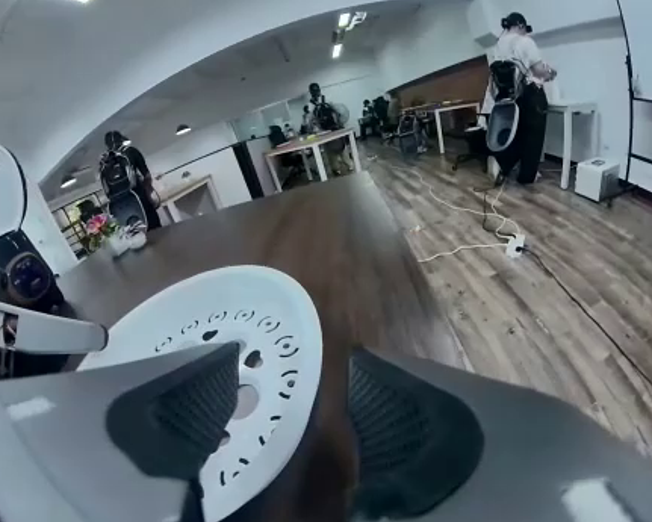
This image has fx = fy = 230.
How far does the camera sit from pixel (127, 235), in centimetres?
50.3 cm.
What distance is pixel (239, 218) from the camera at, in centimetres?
50.7 cm.
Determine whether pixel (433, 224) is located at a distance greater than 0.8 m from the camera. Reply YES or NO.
YES.
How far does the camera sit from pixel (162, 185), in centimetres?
235.7 cm.
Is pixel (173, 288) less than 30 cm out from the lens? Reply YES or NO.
YES.
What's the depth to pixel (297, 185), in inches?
143.1 in.
